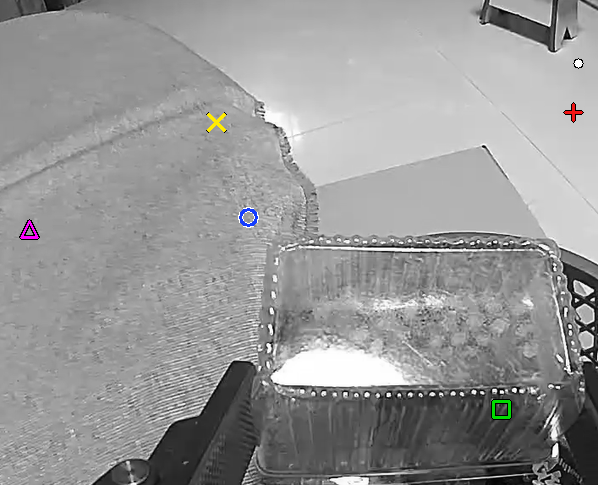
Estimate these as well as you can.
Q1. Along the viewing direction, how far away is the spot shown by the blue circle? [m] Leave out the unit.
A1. 0.248

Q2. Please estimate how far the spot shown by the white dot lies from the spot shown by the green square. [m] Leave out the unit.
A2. 1.554

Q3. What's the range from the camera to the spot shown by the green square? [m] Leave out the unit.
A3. 0.094

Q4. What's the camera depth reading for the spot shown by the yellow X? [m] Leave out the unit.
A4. 0.303

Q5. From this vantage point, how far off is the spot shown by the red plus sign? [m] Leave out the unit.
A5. 1.180

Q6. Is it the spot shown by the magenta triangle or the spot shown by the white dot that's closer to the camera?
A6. spot shown by the magenta triangle

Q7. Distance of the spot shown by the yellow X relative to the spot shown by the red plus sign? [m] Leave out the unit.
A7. 1.186

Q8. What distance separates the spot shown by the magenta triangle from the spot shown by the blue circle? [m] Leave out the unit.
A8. 0.133

